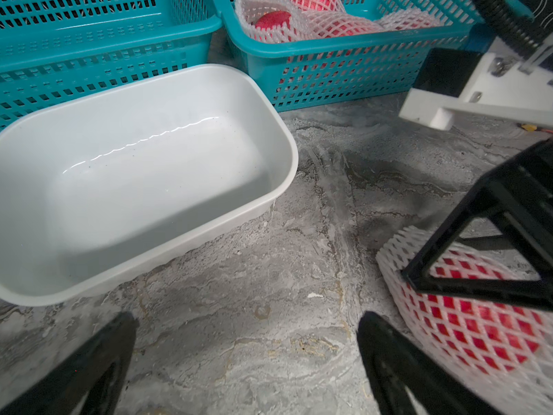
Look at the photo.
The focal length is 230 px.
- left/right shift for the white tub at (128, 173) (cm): left by 13.3
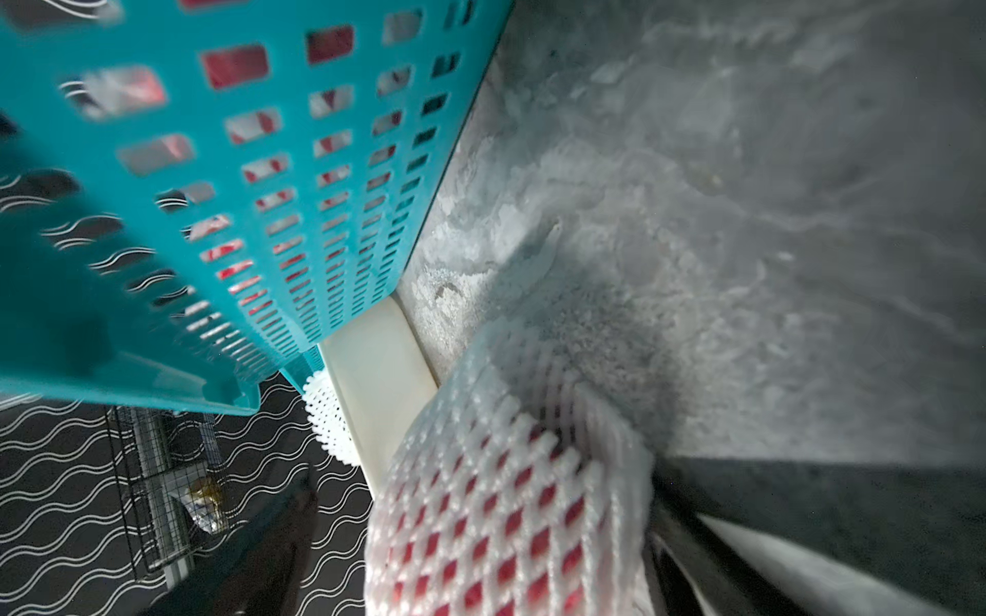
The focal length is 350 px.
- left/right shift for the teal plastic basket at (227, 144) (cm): left by 4.4
